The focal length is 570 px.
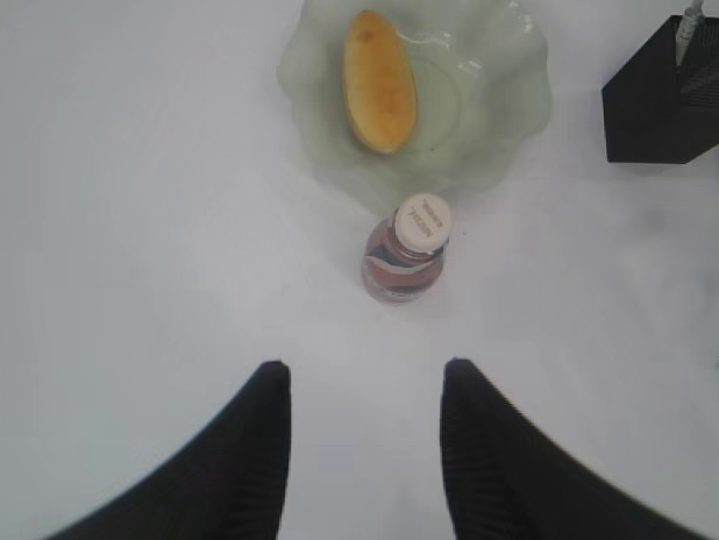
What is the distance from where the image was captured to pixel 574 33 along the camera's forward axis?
0.53 meters

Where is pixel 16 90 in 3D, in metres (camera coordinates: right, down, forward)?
(-0.296, -0.155, 0.492)

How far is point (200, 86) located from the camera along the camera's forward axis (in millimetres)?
499

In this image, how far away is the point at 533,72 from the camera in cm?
46.4

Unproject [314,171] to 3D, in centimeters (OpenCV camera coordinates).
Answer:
(-3.9, -8.5, 48.9)

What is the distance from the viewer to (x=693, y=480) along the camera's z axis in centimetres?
45.7

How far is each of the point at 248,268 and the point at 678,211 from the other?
14.61 inches

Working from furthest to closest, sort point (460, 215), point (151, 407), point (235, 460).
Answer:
point (460, 215) → point (151, 407) → point (235, 460)

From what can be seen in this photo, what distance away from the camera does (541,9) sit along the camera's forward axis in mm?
528

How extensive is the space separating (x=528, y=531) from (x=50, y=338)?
47.1 centimetres

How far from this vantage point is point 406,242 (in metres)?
0.32

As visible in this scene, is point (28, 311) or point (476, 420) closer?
point (476, 420)

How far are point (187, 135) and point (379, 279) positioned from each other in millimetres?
224

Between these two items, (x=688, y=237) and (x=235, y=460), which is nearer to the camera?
(x=235, y=460)

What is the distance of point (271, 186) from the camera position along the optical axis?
485 millimetres

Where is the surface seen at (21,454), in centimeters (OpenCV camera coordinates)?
(-25.6, 14.0, 44.1)

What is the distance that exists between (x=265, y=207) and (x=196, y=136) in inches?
3.47

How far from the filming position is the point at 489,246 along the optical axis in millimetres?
484

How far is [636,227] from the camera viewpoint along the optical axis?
493 millimetres

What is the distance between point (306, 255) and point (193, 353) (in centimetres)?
11.9

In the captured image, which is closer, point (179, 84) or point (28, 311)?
point (28, 311)

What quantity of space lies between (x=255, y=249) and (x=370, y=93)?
0.16 meters

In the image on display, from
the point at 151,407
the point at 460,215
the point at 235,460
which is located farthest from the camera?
the point at 460,215
